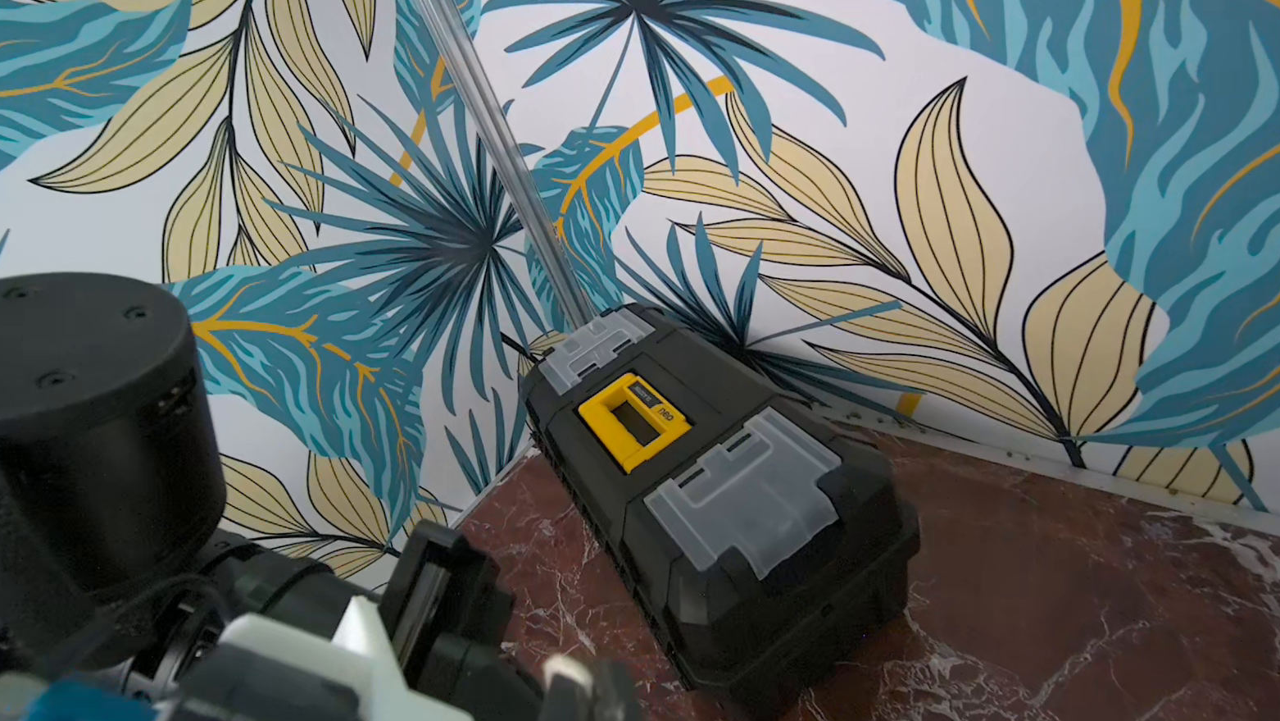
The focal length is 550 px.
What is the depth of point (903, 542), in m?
0.411
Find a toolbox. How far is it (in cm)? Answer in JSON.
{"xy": [750, 518], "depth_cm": 39.2}
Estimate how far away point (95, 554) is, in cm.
13.1
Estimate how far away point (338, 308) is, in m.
0.715
